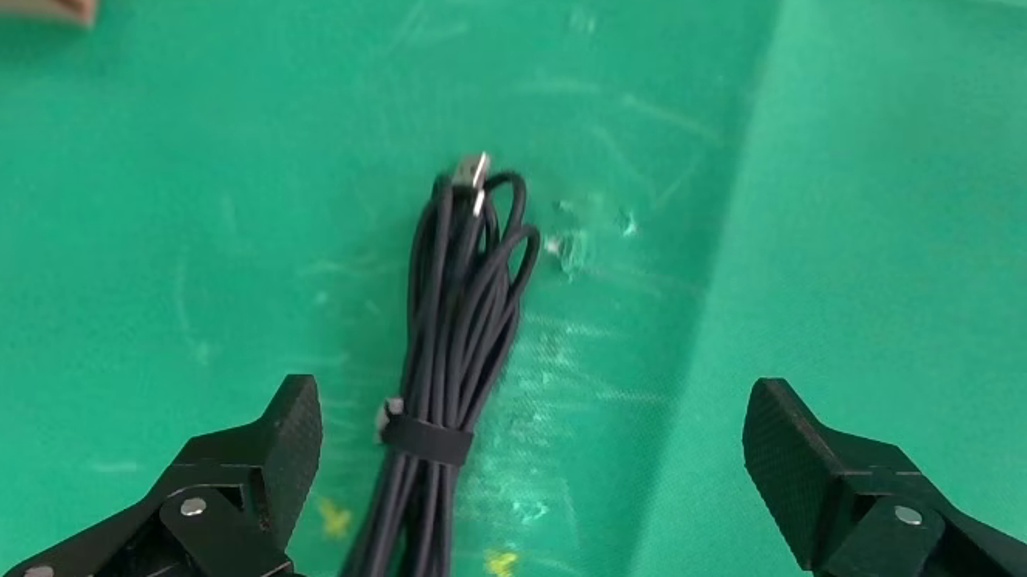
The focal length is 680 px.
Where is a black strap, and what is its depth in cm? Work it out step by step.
Location: (419, 440)
Edges: (384, 428), (468, 452)
Apparent size = √((468 − 384)² + (452 − 428)²) = 87 px
Actual size ≈ 2.8 cm
Depth = focal length × actual size ÷ apparent size = 680 × 2.8 ÷ 87 = 21.9 cm
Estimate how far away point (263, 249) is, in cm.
24.0
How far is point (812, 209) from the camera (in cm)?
22.5
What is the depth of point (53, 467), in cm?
25.4
